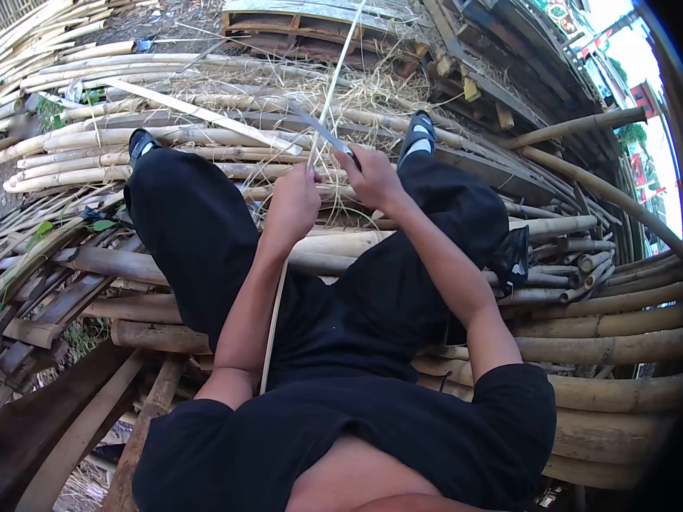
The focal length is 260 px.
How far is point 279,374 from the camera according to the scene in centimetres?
35.0

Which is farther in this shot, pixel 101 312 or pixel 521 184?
pixel 521 184

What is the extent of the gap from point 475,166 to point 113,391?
1.32 metres

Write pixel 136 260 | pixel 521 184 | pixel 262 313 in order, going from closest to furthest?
pixel 262 313, pixel 136 260, pixel 521 184

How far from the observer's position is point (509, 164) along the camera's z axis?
39.72 inches

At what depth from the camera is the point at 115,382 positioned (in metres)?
0.36

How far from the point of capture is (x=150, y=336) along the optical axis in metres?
0.44

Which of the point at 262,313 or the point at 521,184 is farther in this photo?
the point at 521,184

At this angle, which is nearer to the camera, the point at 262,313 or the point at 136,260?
the point at 262,313

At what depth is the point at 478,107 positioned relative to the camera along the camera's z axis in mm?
1305

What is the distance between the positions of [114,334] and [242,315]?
39.8cm

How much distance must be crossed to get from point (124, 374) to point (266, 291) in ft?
1.53

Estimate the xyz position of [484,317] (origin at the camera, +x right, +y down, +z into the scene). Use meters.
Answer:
(0.211, 0.090, 0.336)

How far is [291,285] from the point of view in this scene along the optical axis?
0.44m

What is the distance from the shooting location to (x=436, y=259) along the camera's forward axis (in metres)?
0.37

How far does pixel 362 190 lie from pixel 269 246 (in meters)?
0.16

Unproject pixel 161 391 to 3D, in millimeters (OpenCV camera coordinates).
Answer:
(-360, 289, 394)

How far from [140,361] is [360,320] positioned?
55.3cm

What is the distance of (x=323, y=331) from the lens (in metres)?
0.39

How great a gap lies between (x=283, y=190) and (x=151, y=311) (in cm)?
44.3

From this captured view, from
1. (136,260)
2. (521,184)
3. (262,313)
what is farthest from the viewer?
(521,184)

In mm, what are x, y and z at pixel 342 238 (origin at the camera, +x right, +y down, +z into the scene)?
(2, -41, 610)

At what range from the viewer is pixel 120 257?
0.38m
